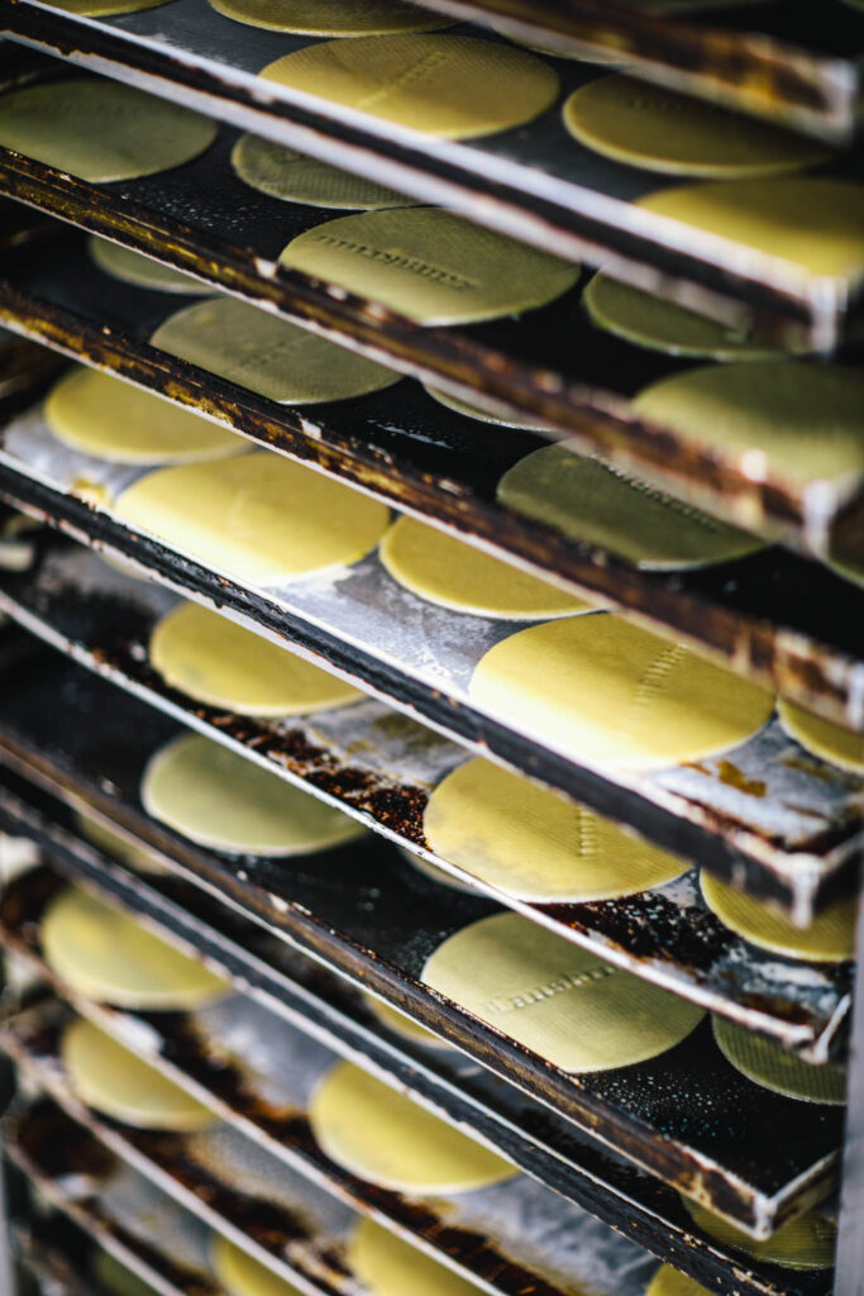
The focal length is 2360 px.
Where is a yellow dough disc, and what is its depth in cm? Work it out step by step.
Location: (616, 694)
Edge pixels: (475, 670), (767, 719)
Span in pixels = √((767 - 475)² + (719 - 670)²) = 296 px
Real span ≈ 16.9 cm
Depth = focal length × real span / span in pixels = 2360 × 16.9 / 296 = 134.7 cm
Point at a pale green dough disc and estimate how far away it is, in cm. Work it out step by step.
Location: (429, 265)
Edge pixels: (289, 244), (572, 285)
Span in pixels = √((572 - 289)² + (285 - 244)²) = 286 px
Real span ≈ 16.1 cm
Depth = focal length × real span / span in pixels = 2360 × 16.1 / 286 = 132.9 cm
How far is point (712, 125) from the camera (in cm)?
123.9
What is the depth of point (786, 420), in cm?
117.8
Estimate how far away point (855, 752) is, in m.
1.264
